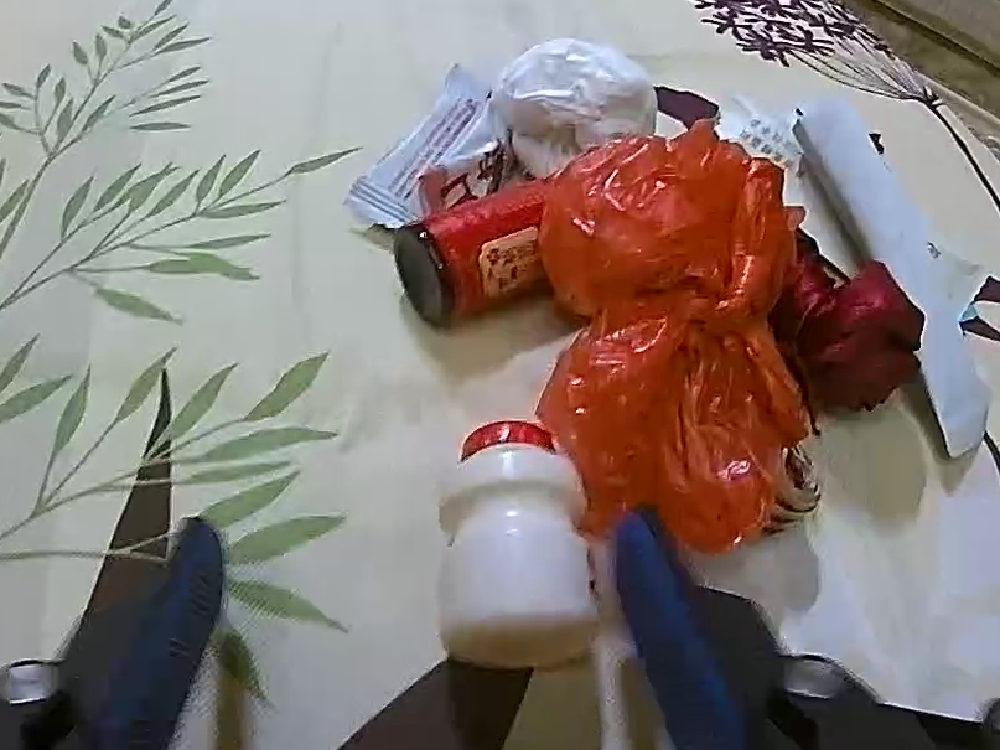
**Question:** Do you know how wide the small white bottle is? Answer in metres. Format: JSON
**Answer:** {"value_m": 0.023}

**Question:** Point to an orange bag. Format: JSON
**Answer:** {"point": [669, 327]}

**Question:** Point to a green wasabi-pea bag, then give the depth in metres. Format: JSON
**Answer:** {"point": null, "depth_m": null}

